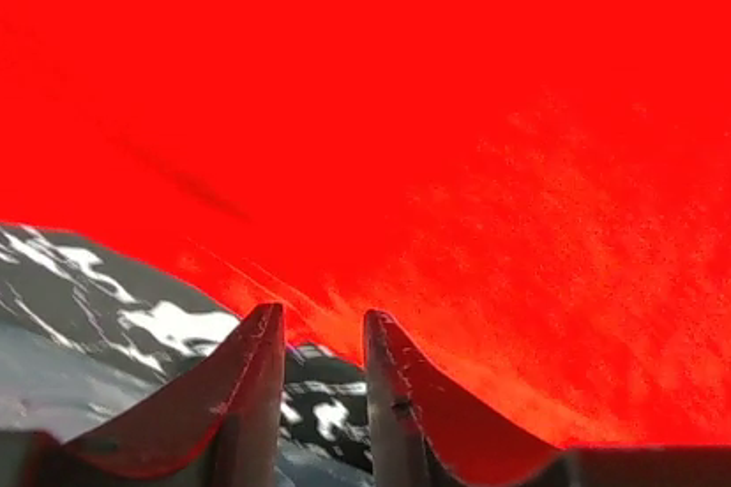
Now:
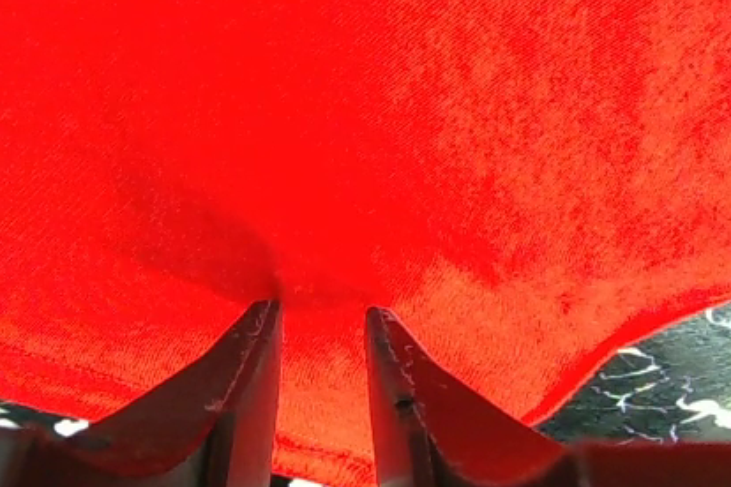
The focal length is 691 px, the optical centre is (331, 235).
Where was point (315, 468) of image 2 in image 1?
hidden
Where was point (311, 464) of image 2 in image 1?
hidden
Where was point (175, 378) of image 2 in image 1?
on the gripper
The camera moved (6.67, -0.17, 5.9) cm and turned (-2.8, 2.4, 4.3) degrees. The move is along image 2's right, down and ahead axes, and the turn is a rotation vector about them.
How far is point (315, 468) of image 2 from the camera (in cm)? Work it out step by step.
In image 1: hidden, so can't triangulate
Estimated depth ≈ 21.0 cm
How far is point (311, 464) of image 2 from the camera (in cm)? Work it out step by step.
In image 1: hidden, so can't triangulate
Estimated depth ≈ 20.9 cm
